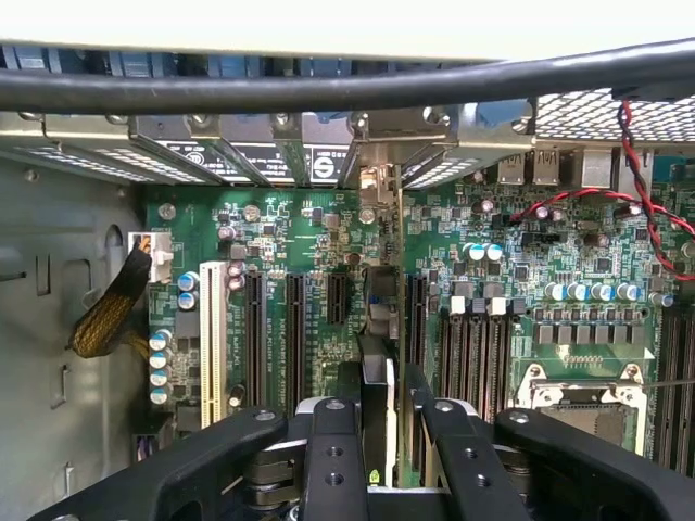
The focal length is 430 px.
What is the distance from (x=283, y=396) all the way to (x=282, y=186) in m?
0.109

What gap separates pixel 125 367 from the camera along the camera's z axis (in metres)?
0.208

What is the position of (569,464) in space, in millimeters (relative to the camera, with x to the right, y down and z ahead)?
(47, 42, 88)

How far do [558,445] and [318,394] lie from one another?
14.9 centimetres

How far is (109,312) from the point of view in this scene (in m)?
0.150

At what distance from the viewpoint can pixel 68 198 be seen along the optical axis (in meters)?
0.161

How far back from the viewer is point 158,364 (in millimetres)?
211

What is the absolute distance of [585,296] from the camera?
0.229 m

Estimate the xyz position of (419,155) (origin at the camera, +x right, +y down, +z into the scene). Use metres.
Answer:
(0.022, -0.034, 0.130)

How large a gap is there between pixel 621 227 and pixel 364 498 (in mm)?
222

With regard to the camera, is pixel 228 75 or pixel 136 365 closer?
pixel 228 75

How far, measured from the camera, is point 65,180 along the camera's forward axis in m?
0.159

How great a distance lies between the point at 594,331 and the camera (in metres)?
0.227

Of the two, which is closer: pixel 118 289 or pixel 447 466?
pixel 447 466

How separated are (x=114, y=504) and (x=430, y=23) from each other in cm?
9.4

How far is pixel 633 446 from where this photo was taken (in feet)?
0.779

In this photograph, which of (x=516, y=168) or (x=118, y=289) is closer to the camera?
(x=118, y=289)
